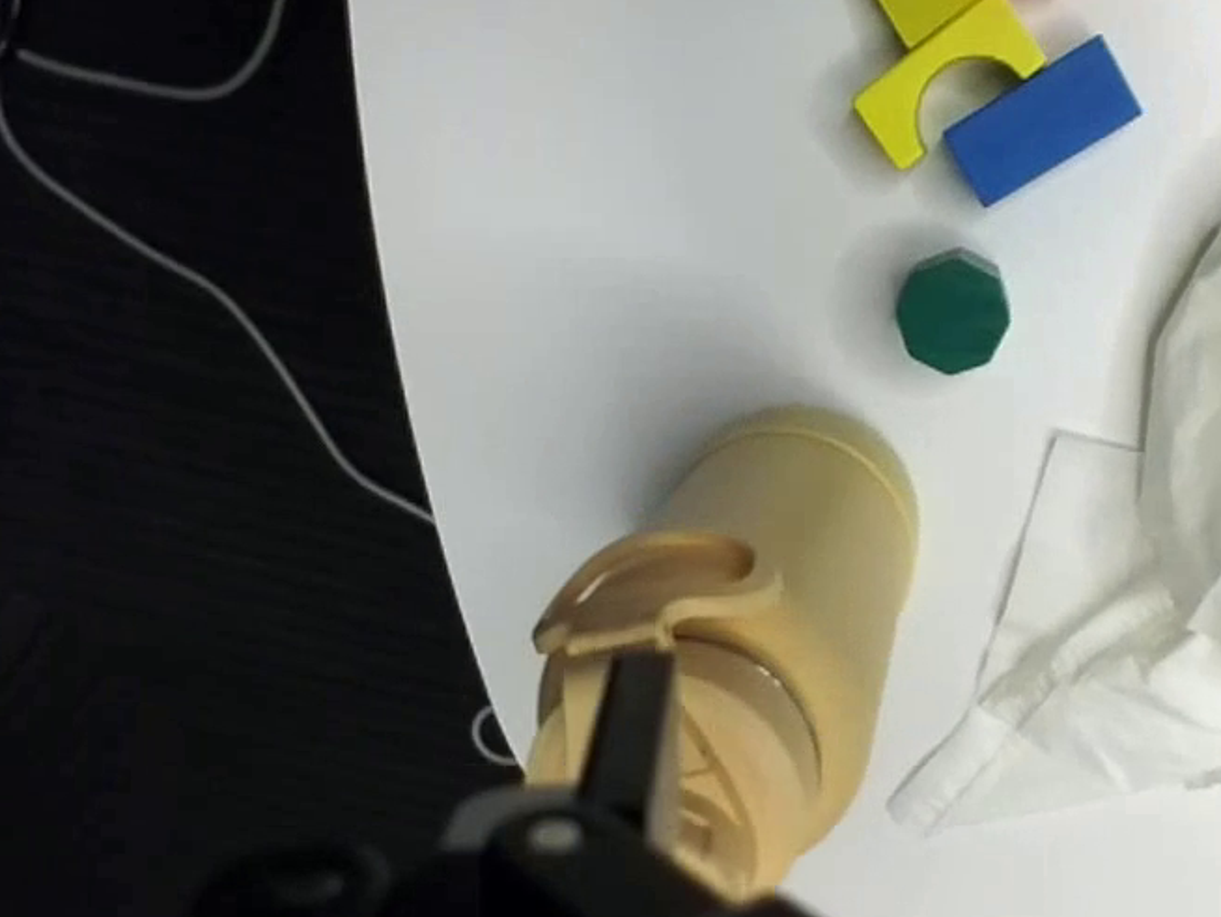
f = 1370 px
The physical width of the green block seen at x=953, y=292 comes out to 3.9 cm.
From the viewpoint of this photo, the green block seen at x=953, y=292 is 48.4 cm away.
